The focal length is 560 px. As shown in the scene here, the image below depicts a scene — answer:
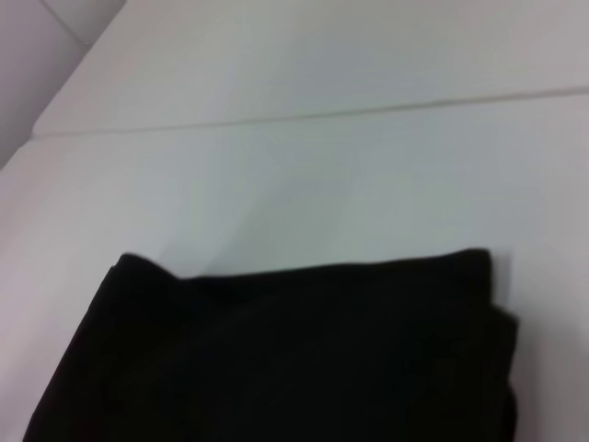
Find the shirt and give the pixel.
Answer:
[294,359]

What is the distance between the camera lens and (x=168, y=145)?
0.528 metres

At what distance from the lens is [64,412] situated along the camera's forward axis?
1.037ft

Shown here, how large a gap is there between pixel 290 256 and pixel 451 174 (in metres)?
0.112

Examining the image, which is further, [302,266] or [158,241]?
[158,241]

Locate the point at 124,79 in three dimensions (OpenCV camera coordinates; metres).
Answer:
(-0.212, -0.173, 0.679)

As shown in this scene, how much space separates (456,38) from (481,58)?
0.115 ft

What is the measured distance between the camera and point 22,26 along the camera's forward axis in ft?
2.583

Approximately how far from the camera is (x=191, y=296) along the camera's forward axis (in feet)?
1.188

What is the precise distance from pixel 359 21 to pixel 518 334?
0.322m

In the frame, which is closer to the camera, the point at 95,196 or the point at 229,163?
the point at 229,163

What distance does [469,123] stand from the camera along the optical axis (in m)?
0.346

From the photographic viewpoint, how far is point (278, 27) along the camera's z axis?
0.553 metres

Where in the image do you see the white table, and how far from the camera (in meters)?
[304, 176], 0.399 meters

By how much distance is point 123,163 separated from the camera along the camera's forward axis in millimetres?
554

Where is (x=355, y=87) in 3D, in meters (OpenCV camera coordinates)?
(0.043, -0.104, 0.430)

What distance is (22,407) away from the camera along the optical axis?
409 millimetres

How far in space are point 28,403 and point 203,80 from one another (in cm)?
33.5

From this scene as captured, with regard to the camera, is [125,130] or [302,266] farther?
[125,130]
